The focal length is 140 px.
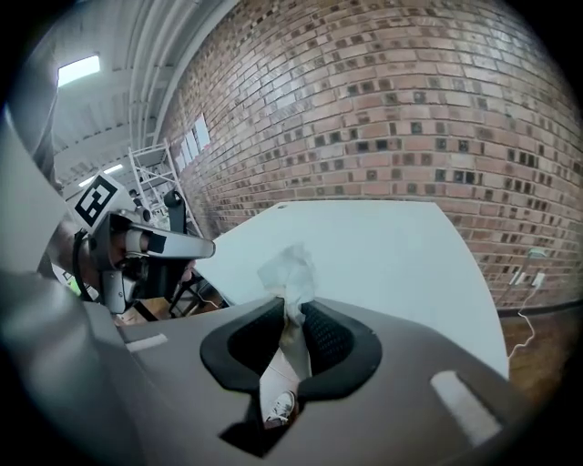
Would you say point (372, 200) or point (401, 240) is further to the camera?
point (372, 200)

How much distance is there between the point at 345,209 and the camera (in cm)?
52.4

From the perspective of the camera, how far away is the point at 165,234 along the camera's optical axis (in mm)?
114

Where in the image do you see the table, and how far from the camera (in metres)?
[383,256], 0.265 metres

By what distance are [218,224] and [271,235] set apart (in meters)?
1.381

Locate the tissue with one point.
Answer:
(289, 274)

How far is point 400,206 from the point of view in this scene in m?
0.450

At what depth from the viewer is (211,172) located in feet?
3.778

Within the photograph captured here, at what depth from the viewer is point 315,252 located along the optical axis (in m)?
0.335

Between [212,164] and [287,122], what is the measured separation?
2.848 ft

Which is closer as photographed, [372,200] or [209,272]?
[209,272]

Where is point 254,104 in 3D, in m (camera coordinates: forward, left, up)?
(0.616, 0.220, 0.730)

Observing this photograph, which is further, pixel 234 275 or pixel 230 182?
pixel 230 182

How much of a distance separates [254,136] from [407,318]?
995 mm

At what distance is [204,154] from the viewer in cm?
109.8

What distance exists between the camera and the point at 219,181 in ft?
3.775

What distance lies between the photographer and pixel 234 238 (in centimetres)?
49.4

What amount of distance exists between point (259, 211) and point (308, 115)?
716 mm

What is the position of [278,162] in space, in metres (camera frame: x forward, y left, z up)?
(0.734, 0.081, 0.384)
